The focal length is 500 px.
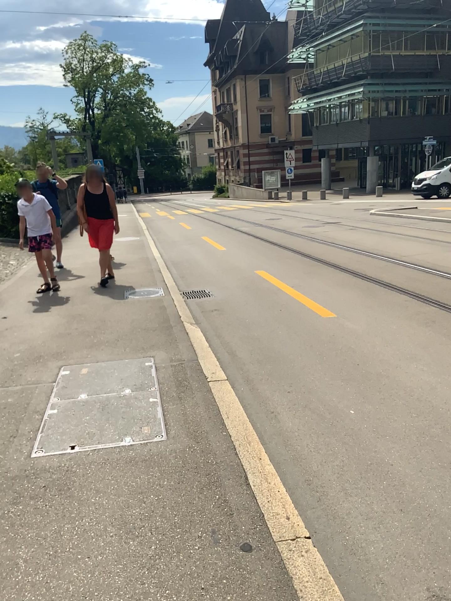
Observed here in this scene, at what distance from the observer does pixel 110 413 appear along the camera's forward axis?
3.18m

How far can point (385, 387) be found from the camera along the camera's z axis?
3.57 metres

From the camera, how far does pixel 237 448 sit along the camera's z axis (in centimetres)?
270

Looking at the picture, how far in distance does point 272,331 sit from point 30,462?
109 inches

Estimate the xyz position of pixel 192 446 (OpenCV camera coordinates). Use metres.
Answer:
(-0.17, 0.83, 2.76)

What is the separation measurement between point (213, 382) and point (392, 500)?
1546 mm

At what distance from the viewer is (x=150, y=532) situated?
2.08 m

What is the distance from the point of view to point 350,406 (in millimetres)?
3307

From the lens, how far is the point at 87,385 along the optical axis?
3.61 meters

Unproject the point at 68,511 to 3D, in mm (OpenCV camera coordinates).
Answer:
(-691, 963, 2230)

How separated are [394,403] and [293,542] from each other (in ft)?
5.18

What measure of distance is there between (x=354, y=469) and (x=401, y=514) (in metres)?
0.38

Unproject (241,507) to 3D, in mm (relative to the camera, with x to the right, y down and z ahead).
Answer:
(77, 944, 2234)

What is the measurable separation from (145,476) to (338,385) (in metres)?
1.71

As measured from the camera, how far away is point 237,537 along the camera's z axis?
6.68 ft

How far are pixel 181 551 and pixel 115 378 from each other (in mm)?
1920

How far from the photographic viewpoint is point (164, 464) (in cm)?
258

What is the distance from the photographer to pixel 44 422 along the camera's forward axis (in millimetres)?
3074
